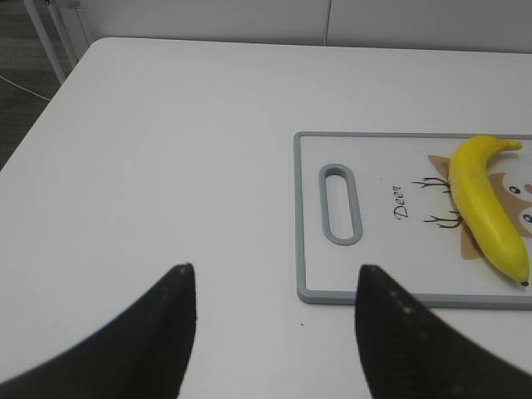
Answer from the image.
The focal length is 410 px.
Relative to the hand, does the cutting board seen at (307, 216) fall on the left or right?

Right.

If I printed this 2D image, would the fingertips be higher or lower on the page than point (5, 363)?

Higher.

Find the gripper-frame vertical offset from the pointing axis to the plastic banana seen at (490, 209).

Down 0.086 m.

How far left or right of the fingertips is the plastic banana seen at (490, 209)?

Right 0.209 m.

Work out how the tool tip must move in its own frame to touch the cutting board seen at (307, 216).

Right 0.038 m, down 0.109 m, forward 0.295 m.

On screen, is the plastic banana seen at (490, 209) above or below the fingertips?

Above.

